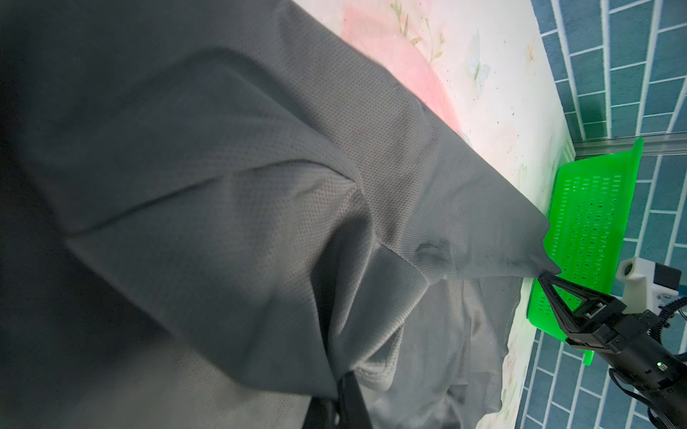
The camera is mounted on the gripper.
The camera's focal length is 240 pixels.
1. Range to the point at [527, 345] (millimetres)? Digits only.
566
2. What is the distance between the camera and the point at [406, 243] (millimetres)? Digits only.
164
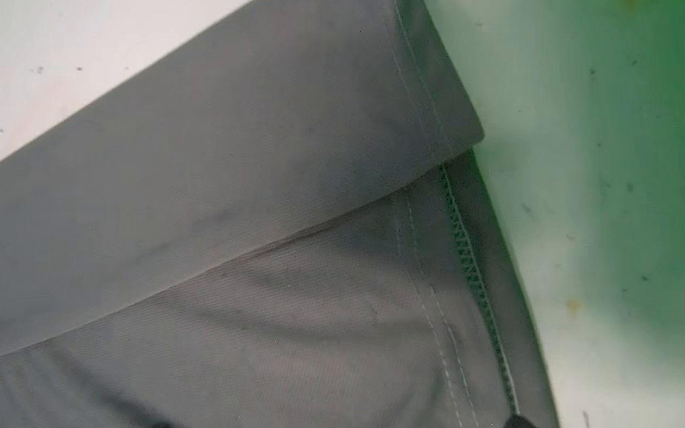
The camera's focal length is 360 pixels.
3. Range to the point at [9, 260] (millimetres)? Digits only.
216
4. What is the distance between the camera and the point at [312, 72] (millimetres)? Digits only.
168
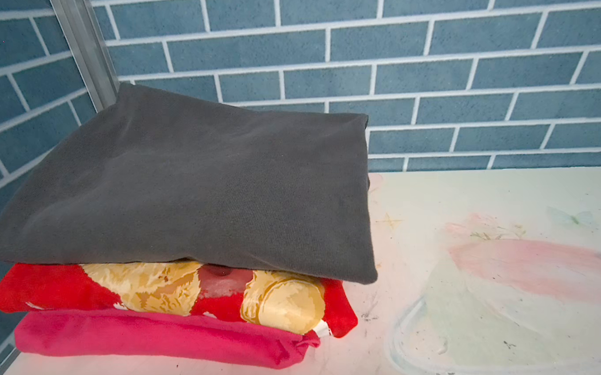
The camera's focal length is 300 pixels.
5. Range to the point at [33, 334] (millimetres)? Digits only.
208
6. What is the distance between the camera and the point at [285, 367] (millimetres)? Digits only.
200
